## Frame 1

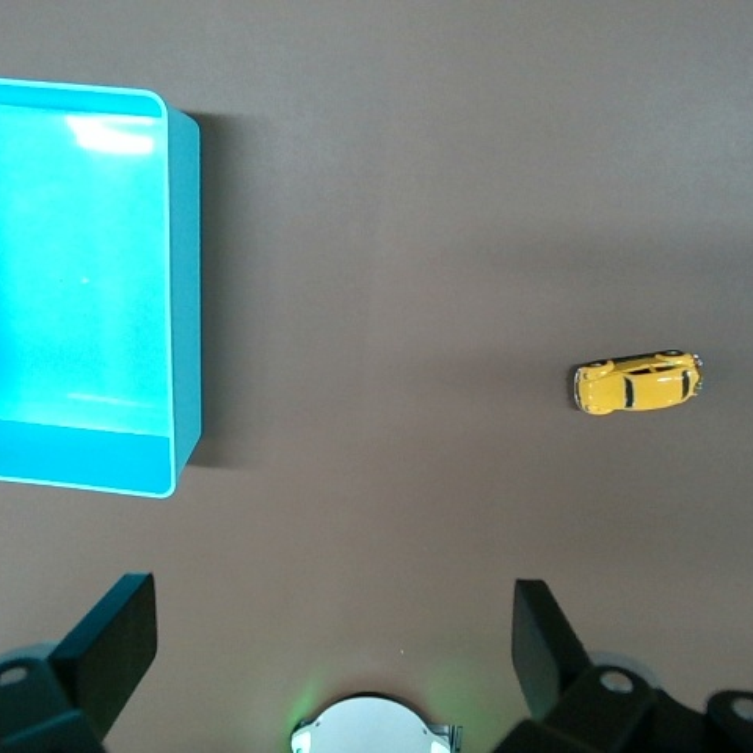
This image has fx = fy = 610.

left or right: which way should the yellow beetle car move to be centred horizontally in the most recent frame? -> left
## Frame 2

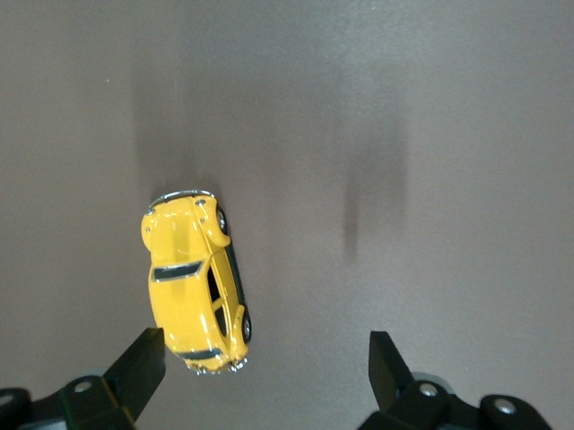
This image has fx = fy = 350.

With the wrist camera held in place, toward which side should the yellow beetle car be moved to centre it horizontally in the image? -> right
